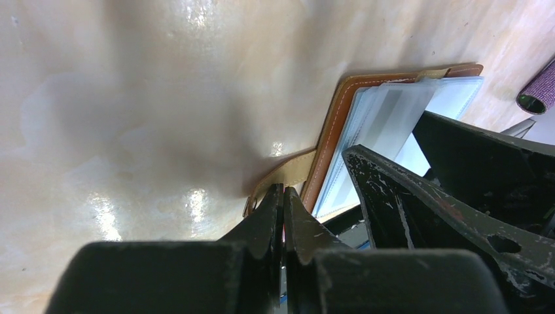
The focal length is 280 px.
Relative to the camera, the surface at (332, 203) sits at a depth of 198 millimetres.
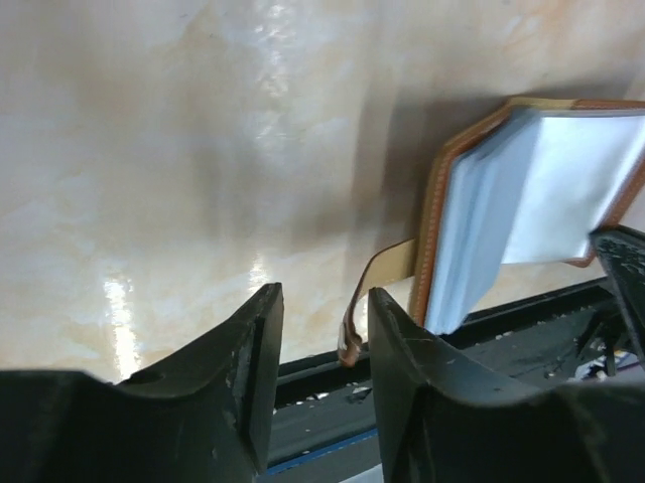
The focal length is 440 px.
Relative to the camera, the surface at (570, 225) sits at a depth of 235 millimetres.
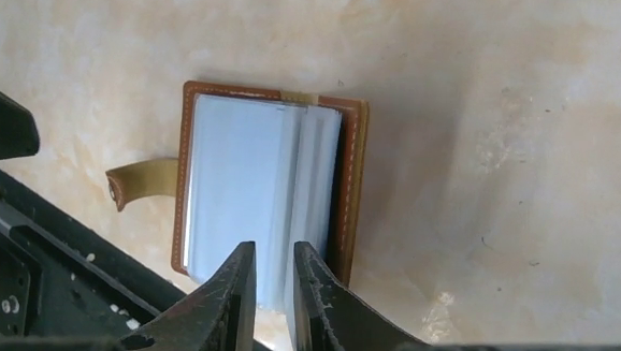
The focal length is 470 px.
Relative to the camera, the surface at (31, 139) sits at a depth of 130 millimetres.
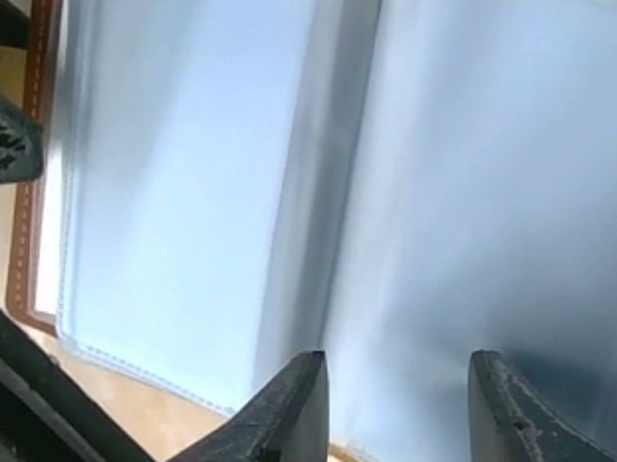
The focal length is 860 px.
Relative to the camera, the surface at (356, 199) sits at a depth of 157 millimetres.
